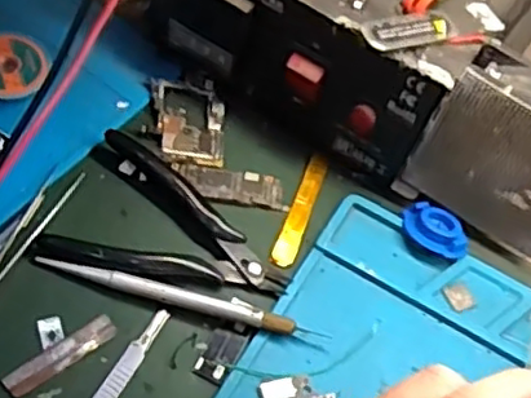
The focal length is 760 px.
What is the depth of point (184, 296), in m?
0.369
